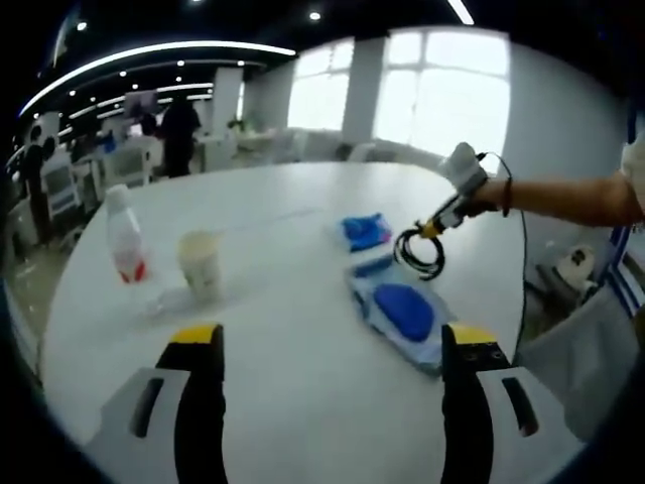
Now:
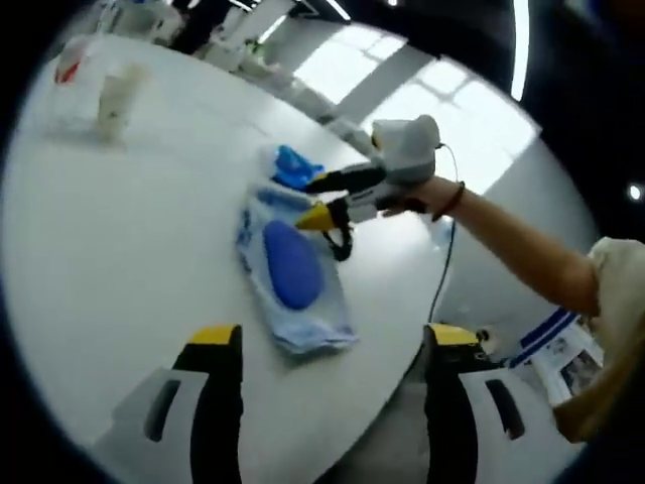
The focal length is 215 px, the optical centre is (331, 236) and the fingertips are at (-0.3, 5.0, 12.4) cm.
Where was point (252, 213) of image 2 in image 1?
[360, 291]
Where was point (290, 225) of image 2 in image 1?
[388, 281]
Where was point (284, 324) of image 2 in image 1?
[422, 353]
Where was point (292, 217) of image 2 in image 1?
[386, 274]
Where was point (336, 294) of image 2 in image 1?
[442, 310]
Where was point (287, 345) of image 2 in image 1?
[428, 365]
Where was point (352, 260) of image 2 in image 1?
[445, 269]
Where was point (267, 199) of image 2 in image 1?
[361, 273]
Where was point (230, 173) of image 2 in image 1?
[319, 268]
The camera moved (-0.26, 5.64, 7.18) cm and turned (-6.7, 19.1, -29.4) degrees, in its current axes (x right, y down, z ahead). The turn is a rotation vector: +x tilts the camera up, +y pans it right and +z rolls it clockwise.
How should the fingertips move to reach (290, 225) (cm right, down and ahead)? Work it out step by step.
In image 1: (388, 281)
Lens distortion: too large to triangulate
Depth ≈ 27.3 cm
Right of the camera = (x − centre x) × depth / focal length = (290 − 331) × 27.3 / 215 = -5.2 cm
Down from the camera = (y − centre y) × depth / focal length = (225 − 236) × 27.3 / 215 = -1.4 cm
From the fingertips = (right, down, depth) − fingertips = (-5.2, -1.4, 27.3) − (-0.3, 5.0, 12.4) = (-4.9, -6.4, 14.9) cm
Would the fingertips close on that exact spot? no
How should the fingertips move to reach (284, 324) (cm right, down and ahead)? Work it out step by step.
In image 1: (422, 353)
Lens distortion: too large to triangulate
Depth ≈ 17.3 cm
Right of the camera ≈ -4.1 cm
Down from the camera ≈ 7.6 cm
From the fingertips = (right, down, depth) − fingertips = (-4.1, 7.6, 17.3) − (-0.3, 5.0, 12.4) = (-3.8, 2.6, 4.9) cm
Would the fingertips close on that exact spot? no
